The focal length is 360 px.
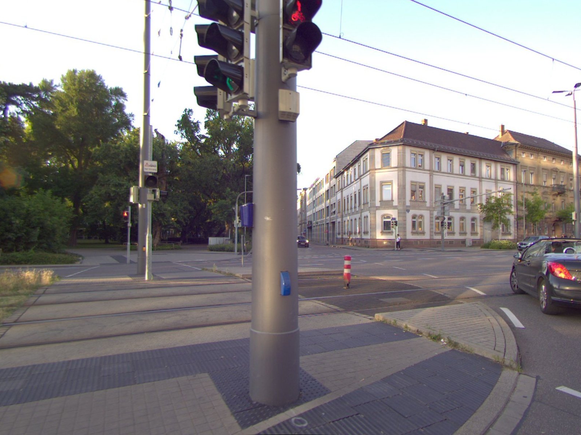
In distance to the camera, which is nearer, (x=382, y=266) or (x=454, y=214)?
(x=382, y=266)

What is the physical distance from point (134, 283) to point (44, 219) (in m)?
16.2

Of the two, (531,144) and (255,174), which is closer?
(255,174)

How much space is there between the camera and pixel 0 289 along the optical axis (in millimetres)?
8245

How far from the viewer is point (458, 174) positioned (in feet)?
157

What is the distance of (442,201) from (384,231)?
730 cm

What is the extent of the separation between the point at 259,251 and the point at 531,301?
6.80 meters

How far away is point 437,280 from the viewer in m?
10.4

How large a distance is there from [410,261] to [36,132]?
43.8 m

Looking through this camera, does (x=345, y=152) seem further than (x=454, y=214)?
Yes

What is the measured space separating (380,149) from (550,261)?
1536 inches

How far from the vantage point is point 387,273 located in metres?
12.1

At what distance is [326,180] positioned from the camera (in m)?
76.6

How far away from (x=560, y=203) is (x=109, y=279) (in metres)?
72.2

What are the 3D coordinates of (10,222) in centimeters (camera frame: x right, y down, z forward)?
(-1602, 29, 2048)

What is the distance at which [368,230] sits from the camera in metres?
44.3

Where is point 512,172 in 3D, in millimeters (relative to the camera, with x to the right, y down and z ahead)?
(33410, -6540, 53840)

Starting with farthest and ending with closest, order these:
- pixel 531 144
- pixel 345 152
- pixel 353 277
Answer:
pixel 345 152 → pixel 531 144 → pixel 353 277

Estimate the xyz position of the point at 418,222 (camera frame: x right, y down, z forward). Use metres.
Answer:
(15.86, 0.52, 44.06)

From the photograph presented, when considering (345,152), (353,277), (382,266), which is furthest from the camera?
(345,152)

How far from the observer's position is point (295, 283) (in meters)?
9.78

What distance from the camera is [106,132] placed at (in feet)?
139

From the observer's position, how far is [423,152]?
146 ft
